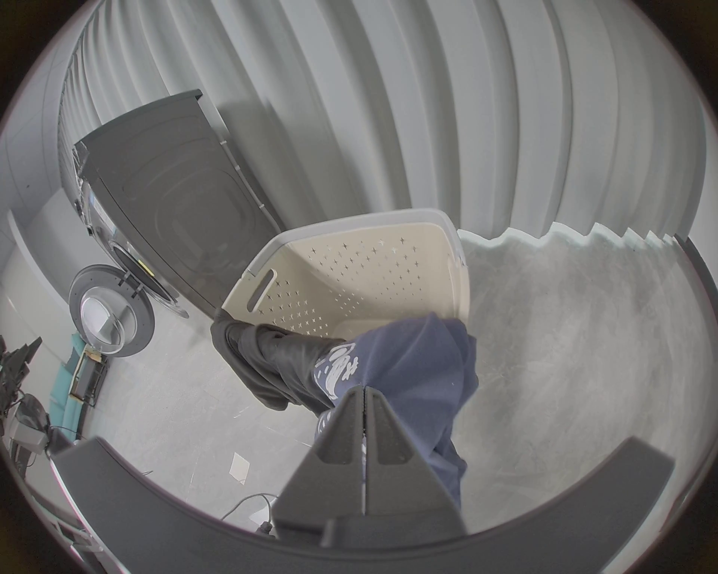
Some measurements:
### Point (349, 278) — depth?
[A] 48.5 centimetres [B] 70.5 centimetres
[A] 48.5 centimetres

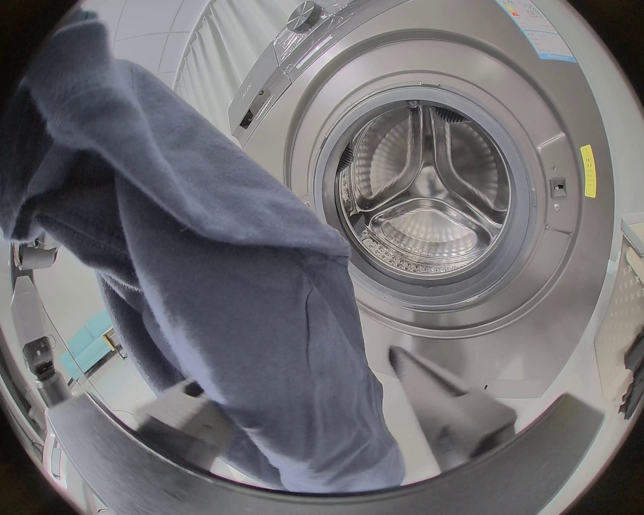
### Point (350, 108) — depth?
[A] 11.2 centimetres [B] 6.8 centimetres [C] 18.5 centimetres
[C] 18.5 centimetres

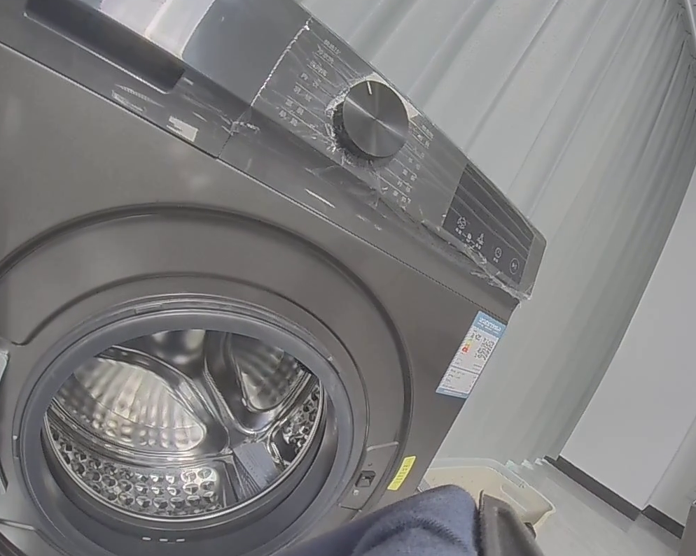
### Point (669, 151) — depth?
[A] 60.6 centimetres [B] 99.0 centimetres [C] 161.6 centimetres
[C] 161.6 centimetres

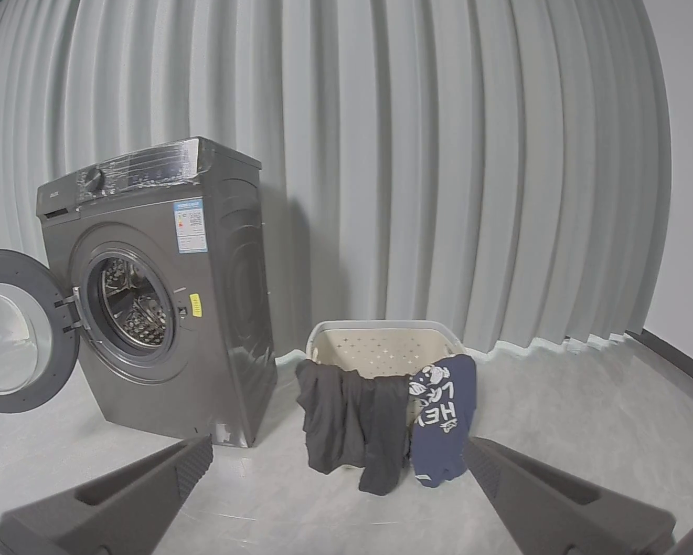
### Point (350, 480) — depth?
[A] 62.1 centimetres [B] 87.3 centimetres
[A] 62.1 centimetres

